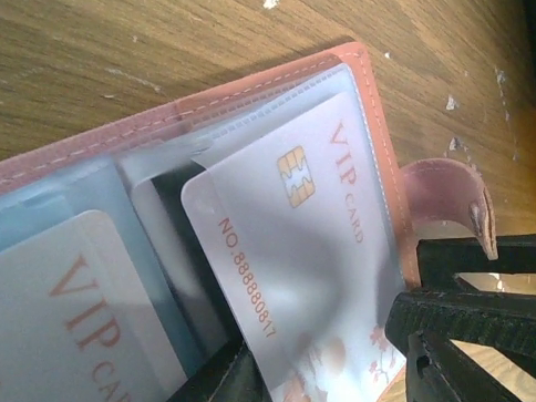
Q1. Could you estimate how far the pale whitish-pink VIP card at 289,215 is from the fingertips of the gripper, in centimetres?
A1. 3.4 centimetres

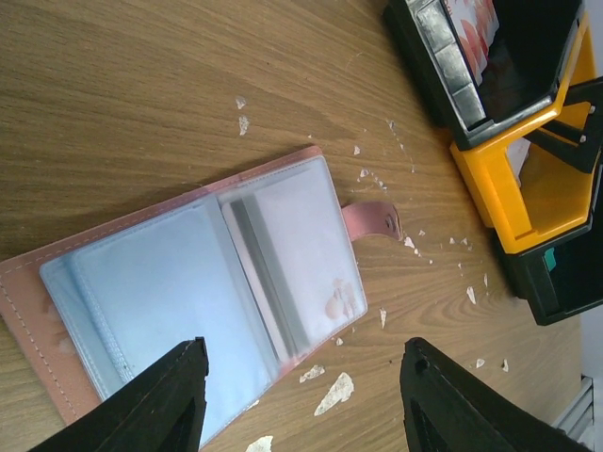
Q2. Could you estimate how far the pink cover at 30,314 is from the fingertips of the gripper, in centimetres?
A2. 9.5 centimetres

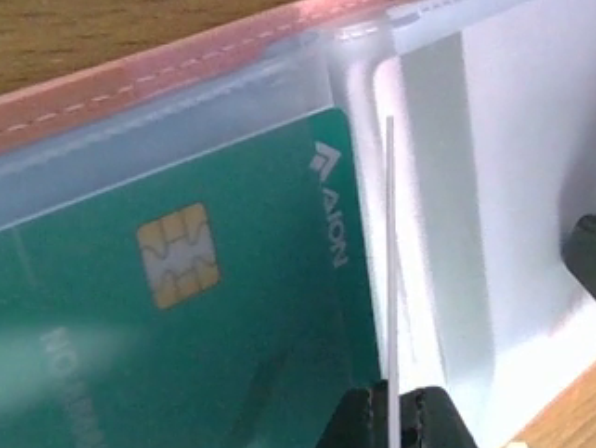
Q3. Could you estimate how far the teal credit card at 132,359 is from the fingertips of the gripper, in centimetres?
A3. 3.5 centimetres

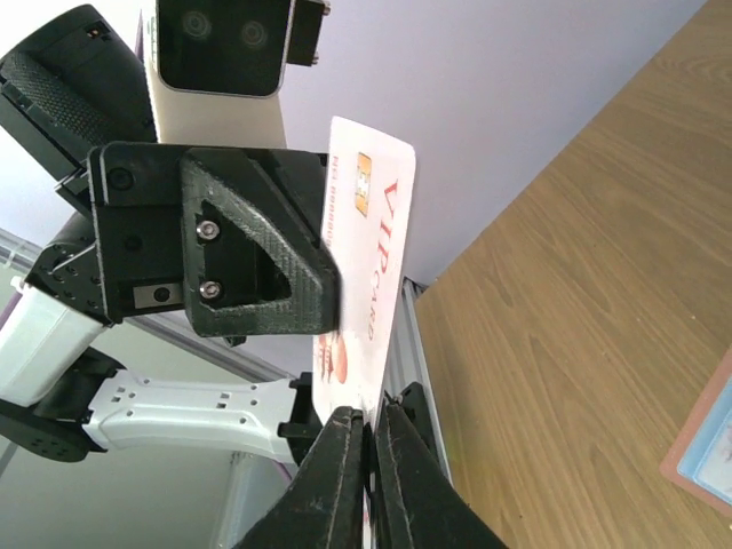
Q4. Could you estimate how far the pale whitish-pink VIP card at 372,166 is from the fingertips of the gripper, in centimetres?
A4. 5.5 centimetres

